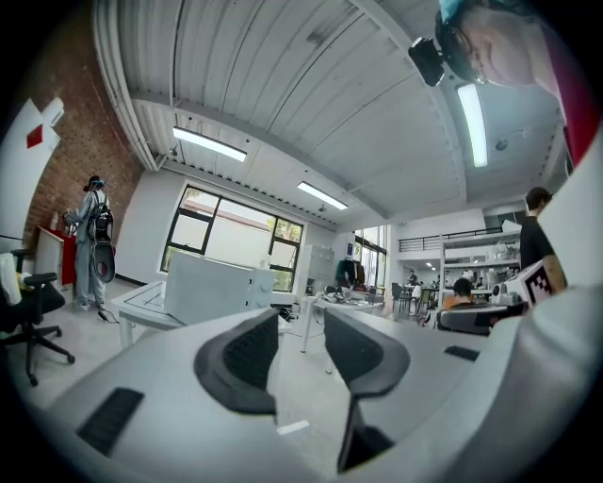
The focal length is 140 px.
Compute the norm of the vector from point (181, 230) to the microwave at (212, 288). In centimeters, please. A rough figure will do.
Approx. 340 centimeters.
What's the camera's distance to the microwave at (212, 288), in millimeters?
Approx. 391 millimeters.
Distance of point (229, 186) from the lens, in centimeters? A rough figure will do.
Approx. 304 centimeters.
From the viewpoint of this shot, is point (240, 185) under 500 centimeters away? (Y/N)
Y.
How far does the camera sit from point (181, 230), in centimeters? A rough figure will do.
Approx. 266 centimeters.
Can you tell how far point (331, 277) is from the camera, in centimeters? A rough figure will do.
Approx. 409 centimeters.
